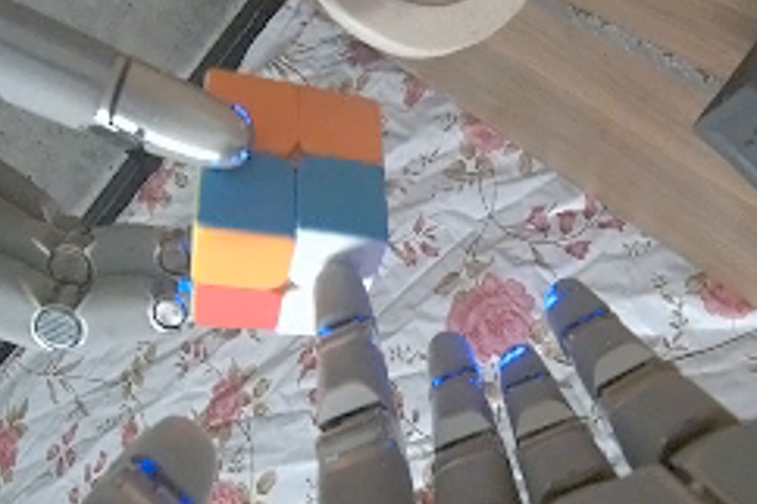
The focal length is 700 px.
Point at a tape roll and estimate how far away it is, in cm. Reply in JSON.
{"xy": [417, 29], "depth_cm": 29.2}
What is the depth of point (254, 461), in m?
0.711
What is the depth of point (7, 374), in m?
0.924
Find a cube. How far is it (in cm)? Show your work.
Pixel: (342, 186)
Opposite edges: (297, 219), (387, 227)
Span in pixels = √((387 − 297)² + (227 − 219)²) = 90 px
Physical span ≈ 2.4 cm
Depth = focal length × physical span ÷ span in pixels = 700 × 2.4 ÷ 90 = 18.7 cm
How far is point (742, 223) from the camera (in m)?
0.466
